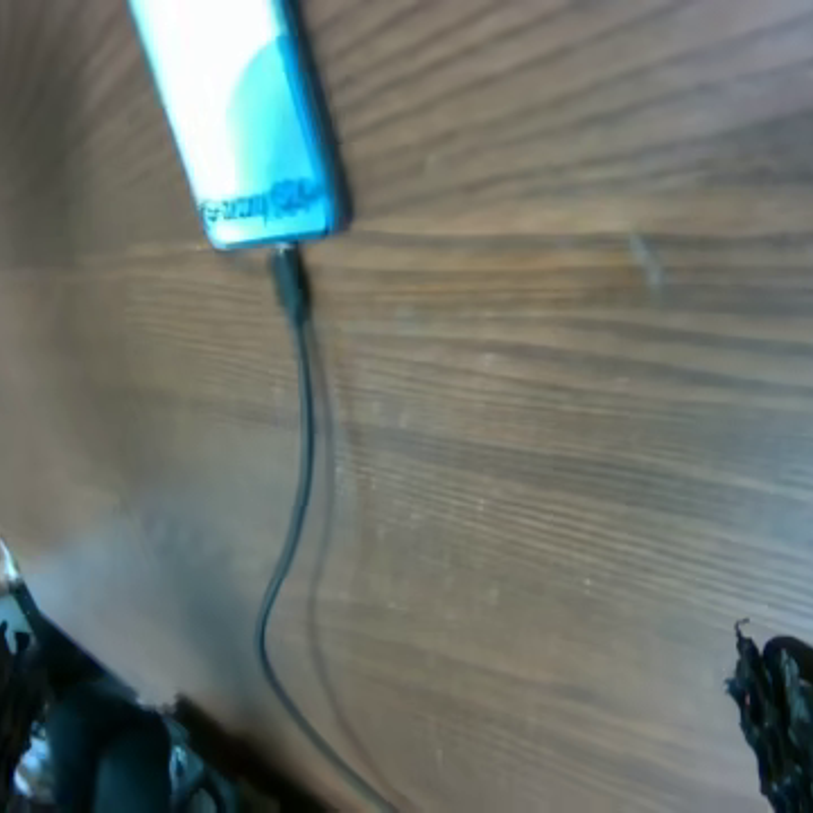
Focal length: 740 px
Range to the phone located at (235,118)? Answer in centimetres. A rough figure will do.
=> 23cm
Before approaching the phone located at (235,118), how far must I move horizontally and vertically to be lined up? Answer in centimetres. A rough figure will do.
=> 5cm left and 6cm up
